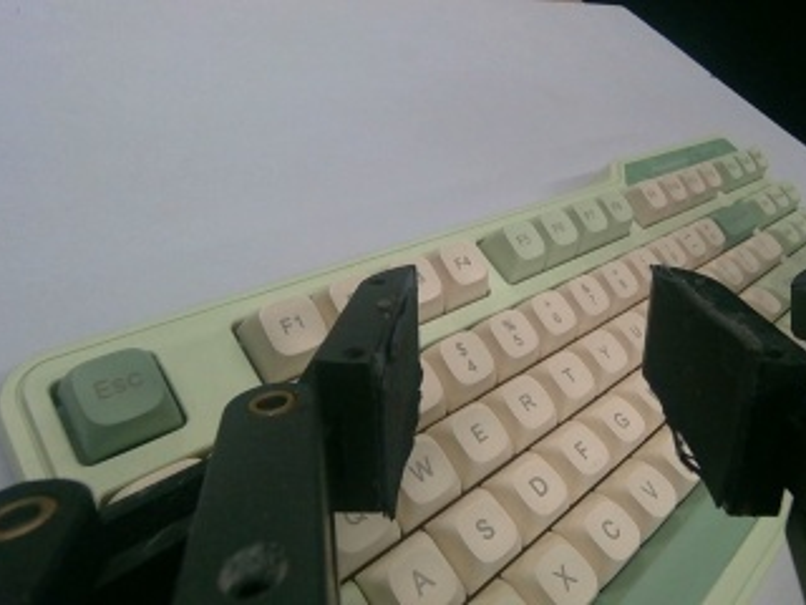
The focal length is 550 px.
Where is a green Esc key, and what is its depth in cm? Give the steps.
Pixel: (117, 407)
Edge pixels: (63, 424), (165, 381)
Span in the image = sqrt((165 - 63)^2 + (424 - 381)^2) = 111 px
True span: about 2.1 cm
Distance from the camera = focal length * true span / span in the image = 550 * 2.1 / 111 = 10.4 cm
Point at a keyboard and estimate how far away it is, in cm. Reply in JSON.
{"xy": [557, 510], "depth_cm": 13.5}
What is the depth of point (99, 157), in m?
0.194
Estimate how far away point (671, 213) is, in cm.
24.7
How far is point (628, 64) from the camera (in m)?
0.455
